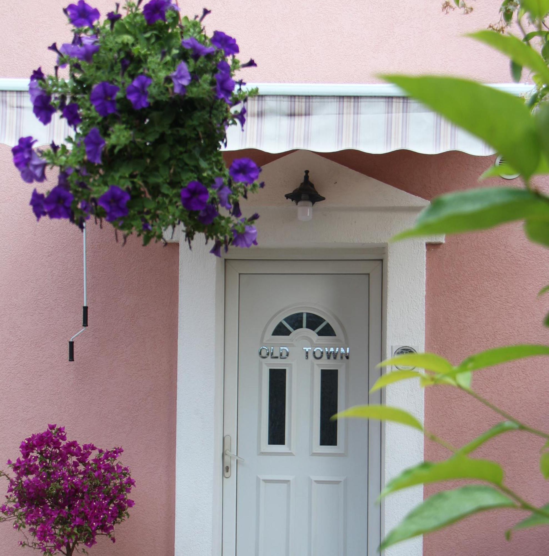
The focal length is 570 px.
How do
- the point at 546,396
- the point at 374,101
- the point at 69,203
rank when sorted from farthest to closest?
the point at 546,396 → the point at 374,101 → the point at 69,203

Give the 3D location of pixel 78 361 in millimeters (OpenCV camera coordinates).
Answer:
(-1172, 501, 3410)

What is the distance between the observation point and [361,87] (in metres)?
2.59

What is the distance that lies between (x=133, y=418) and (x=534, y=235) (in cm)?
325

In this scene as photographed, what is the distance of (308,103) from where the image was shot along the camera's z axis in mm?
2562

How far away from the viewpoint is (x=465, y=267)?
330cm

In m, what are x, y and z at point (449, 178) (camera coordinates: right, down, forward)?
(1.03, -0.59, 3.36)

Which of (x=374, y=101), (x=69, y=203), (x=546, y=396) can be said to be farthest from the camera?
(x=546, y=396)

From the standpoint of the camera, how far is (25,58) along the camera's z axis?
346cm

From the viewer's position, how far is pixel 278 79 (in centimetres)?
339

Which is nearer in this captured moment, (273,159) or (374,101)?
(374,101)

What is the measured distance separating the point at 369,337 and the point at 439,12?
78.7 inches

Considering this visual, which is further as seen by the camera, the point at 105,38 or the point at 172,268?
the point at 172,268

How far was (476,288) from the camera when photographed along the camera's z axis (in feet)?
10.8

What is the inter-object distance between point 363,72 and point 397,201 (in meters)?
0.81

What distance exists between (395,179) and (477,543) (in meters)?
2.13

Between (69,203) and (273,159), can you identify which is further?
(273,159)

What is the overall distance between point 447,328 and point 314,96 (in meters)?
1.56

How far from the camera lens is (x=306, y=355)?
367cm

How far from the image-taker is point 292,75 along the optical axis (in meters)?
3.40

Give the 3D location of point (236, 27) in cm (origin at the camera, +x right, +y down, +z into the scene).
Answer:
(-23, -150, 343)

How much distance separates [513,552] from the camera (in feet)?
10.5

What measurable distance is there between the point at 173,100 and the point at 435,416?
2.36 meters
